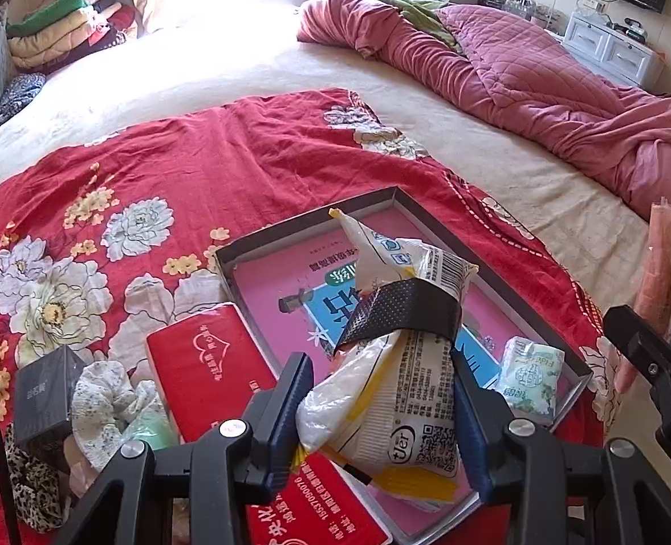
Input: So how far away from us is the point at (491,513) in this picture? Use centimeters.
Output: 19.9 cm
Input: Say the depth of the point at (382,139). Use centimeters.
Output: 54.4 cm
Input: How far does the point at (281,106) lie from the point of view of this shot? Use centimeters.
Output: 60.0 cm
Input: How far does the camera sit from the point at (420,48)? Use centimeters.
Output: 73.3 cm
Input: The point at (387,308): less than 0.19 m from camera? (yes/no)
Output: yes
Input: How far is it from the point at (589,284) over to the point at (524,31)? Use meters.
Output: 0.849 m
